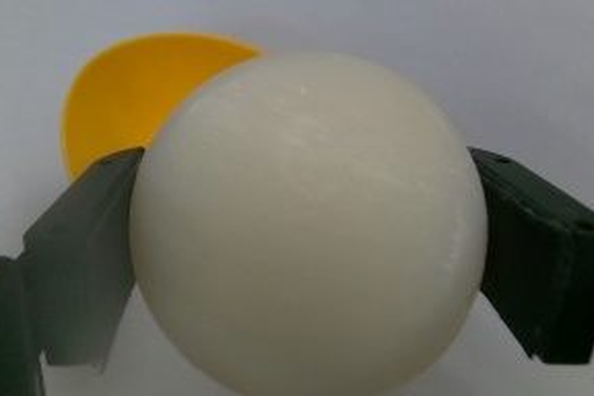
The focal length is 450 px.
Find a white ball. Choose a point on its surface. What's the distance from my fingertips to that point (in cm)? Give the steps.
Where the fingertips would meet: at (294, 174), depth ≈ 11.2 cm
White ball: at (310, 221), depth ≈ 7.1 cm
Ahead = object depth - fingertip depth = 7.1 - 11.2 = -4.1 cm
Right of the fingertips ≈ -0.1 cm
Down from the fingertips ≈ 0.5 cm
Distance = √(ahead² + right² + down²) = √((-4.1)² + (-0.1)² + 0.5²) = 4.1 cm
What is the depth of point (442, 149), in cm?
7.7
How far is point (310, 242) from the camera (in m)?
0.07
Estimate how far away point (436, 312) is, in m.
0.07
